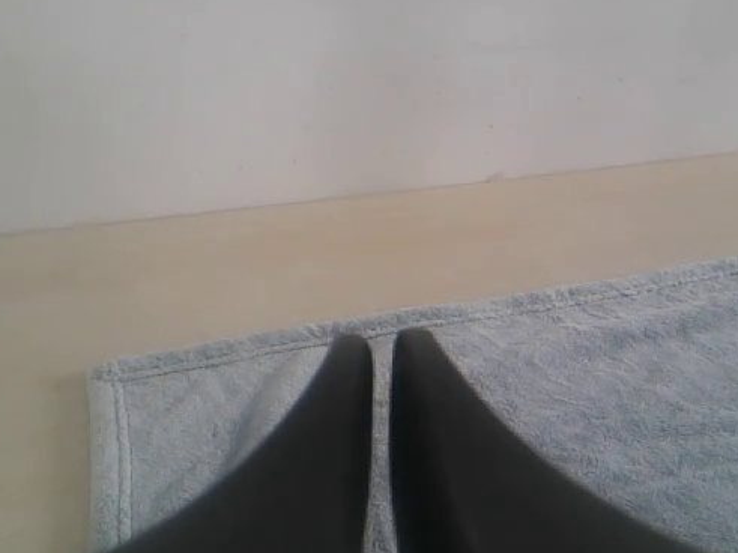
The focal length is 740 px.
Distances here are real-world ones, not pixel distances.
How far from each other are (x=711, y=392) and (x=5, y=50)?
0.595m

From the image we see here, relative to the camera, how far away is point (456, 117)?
735 mm

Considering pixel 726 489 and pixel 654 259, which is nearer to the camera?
pixel 726 489

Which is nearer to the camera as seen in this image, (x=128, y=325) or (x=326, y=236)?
(x=128, y=325)

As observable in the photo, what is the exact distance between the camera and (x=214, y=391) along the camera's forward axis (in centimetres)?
52.4

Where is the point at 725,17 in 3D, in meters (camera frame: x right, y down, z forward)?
(0.364, -0.265, 0.740)

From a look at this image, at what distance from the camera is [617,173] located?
2.659ft

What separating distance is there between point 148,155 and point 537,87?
386mm

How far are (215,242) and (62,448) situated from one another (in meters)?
0.244

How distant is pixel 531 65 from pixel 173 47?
1.123ft

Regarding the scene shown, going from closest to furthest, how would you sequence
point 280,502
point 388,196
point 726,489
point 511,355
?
point 280,502 → point 726,489 → point 511,355 → point 388,196

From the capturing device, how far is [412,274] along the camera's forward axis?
25.43 inches

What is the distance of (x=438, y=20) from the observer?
667 mm

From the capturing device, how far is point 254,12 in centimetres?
61.9

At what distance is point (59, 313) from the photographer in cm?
59.2

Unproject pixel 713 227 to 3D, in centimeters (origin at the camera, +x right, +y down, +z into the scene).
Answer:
(33.4, -4.8, 71.6)

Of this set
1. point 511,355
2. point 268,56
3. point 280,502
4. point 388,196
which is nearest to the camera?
point 280,502

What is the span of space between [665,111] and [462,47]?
0.857ft

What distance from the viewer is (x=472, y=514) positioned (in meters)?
0.067

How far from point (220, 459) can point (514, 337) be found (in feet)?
0.785

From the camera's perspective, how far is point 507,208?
74.5 cm

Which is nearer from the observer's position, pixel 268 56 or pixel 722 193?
pixel 268 56

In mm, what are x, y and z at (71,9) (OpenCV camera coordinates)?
(-235, -211, 579)
